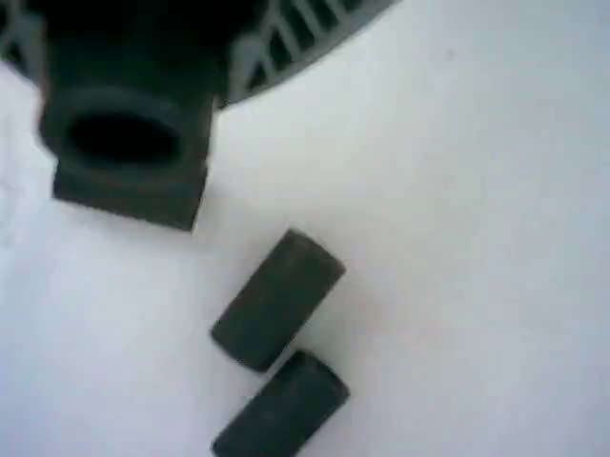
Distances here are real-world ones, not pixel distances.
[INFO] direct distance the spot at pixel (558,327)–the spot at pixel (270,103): 22.7 centimetres
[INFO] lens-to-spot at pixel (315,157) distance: 27.7 centimetres
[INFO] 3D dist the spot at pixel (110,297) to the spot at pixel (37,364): 5.1 centimetres
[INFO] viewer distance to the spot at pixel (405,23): 30.2 centimetres
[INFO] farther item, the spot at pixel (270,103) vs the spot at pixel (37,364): the spot at pixel (270,103)
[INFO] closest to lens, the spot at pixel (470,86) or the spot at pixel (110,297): the spot at pixel (110,297)
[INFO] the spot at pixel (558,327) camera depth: 26.4 centimetres
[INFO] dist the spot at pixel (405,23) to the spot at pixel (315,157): 11.8 centimetres
